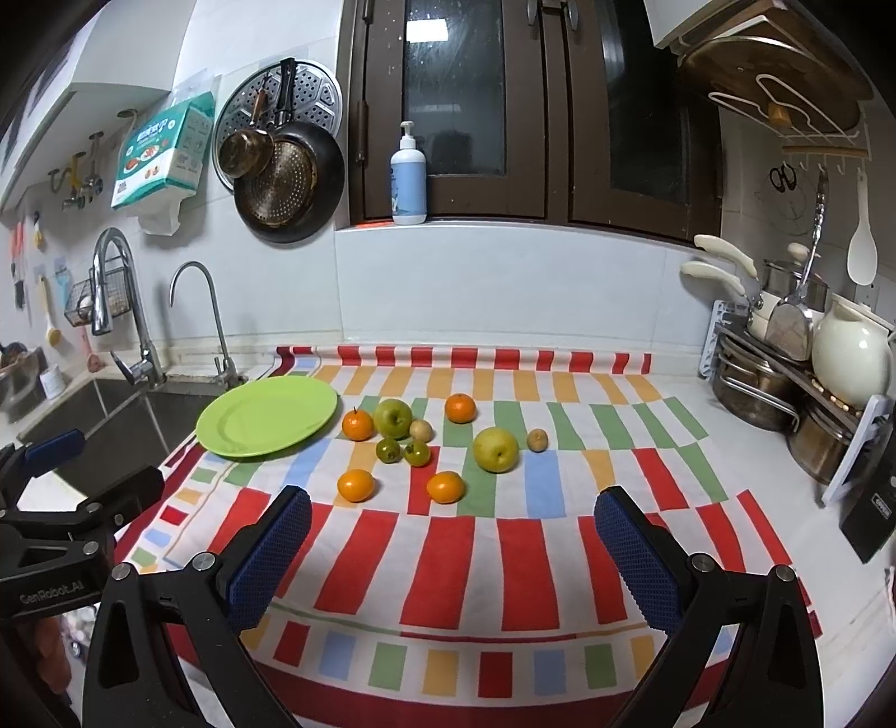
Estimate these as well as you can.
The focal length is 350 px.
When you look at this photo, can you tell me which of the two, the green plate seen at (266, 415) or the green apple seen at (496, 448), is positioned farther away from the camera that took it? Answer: green plate
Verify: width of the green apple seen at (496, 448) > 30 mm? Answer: yep
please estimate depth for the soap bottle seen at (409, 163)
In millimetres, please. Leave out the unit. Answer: 475
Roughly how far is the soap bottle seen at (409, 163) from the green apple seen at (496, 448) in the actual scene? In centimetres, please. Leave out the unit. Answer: 45.9
